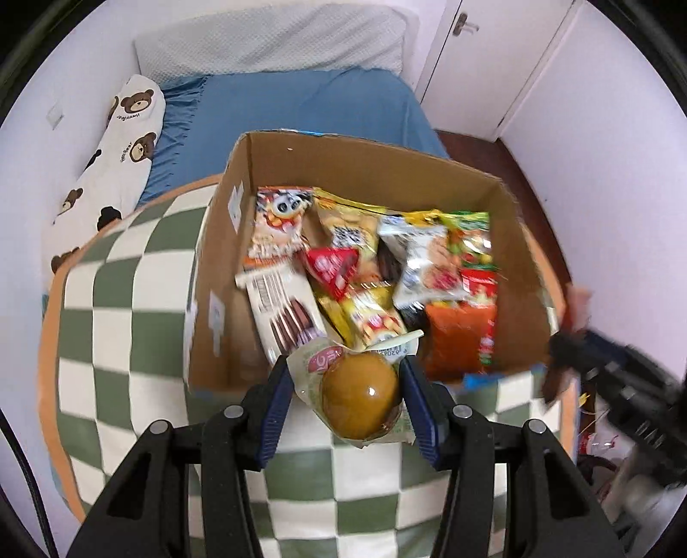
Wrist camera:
- less depth (the brown egg at (x=361, y=395) vs the blue-sheeted bed at (x=301, y=112)): brown egg
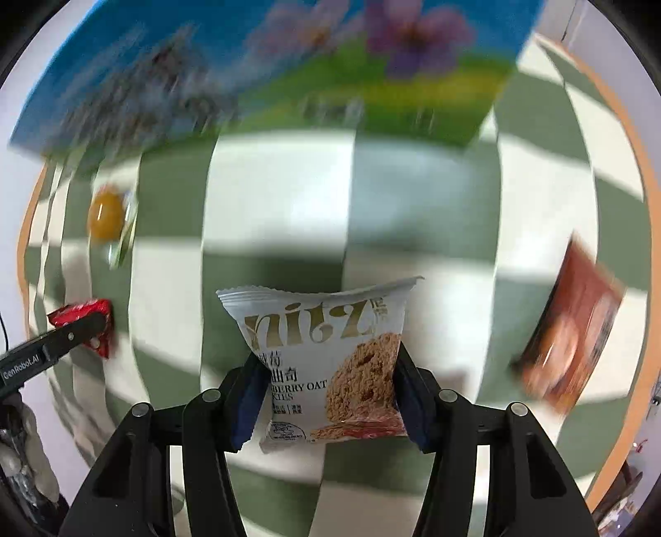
- less depth (the large blue-and-green box at (x=289, y=62) vs point (x=136, y=294)): large blue-and-green box at (x=289, y=62)
